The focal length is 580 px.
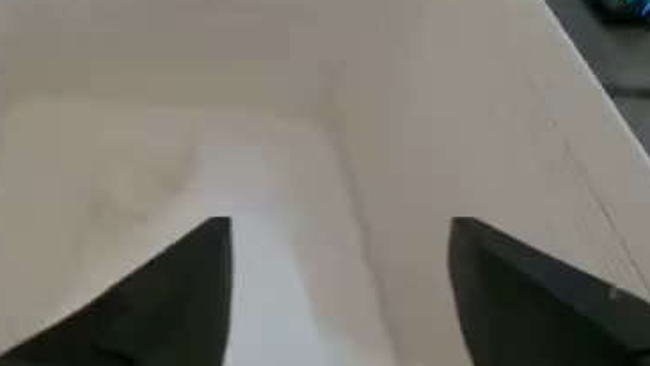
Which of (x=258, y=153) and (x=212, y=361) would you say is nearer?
(x=212, y=361)

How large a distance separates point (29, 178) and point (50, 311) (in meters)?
0.095

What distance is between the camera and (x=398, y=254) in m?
0.400

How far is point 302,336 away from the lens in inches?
14.52

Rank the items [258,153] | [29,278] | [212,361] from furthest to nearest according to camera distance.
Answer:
[258,153] > [29,278] > [212,361]

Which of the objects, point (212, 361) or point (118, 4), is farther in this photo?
point (118, 4)

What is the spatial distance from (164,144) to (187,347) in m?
0.369

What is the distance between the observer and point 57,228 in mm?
359

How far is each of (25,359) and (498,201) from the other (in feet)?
0.972

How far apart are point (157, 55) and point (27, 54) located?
0.286 ft

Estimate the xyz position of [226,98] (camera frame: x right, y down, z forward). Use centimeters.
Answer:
(-7.9, -6.7, 45.3)

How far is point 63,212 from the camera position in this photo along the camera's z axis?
365 millimetres

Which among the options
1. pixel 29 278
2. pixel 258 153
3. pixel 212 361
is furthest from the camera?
pixel 258 153

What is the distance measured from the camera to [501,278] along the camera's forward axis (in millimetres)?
87

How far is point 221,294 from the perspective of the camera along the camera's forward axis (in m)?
0.096

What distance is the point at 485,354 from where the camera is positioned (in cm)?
9.3

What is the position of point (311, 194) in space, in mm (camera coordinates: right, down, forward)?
(-11, 8, 442)

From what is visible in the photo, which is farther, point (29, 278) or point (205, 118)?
point (205, 118)

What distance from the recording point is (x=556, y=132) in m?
0.298

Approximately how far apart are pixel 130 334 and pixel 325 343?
0.321m

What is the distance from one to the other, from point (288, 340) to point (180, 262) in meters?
0.295

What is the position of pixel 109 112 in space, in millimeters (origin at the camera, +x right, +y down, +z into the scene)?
(-164, -53, 425)

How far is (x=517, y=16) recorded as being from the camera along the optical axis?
0.329 meters
